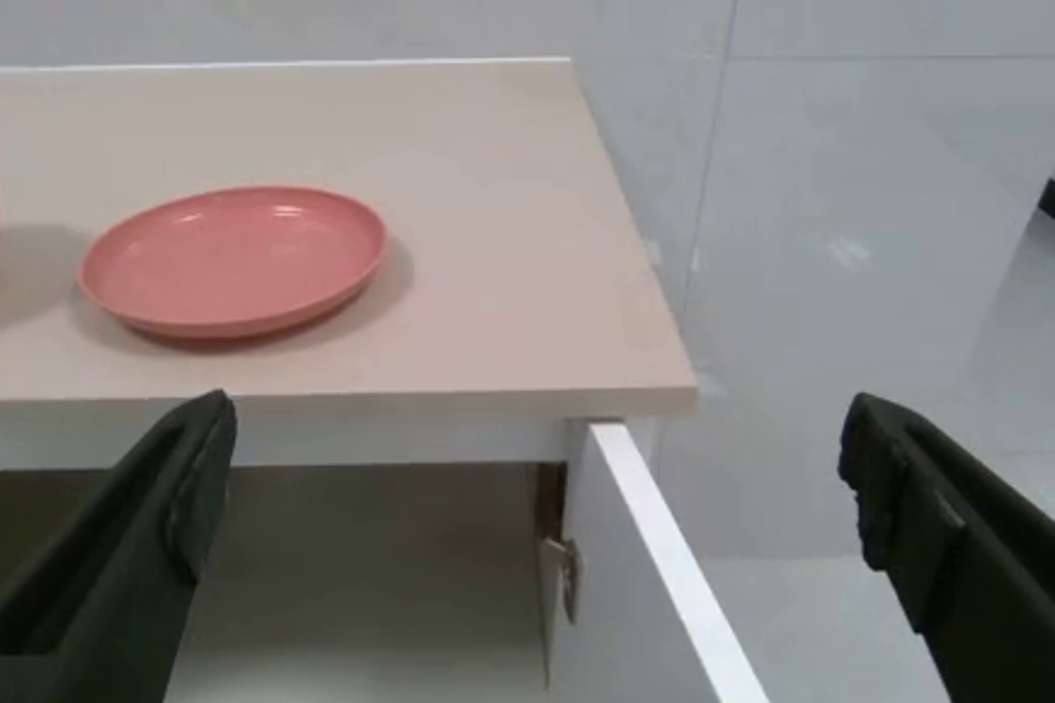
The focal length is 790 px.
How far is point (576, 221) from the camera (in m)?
0.505
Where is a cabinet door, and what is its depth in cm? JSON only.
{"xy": [689, 667], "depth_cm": 28.9}
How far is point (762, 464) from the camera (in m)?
1.210
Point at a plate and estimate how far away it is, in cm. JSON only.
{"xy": [234, 258], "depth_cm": 47.5}
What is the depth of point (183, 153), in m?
0.620
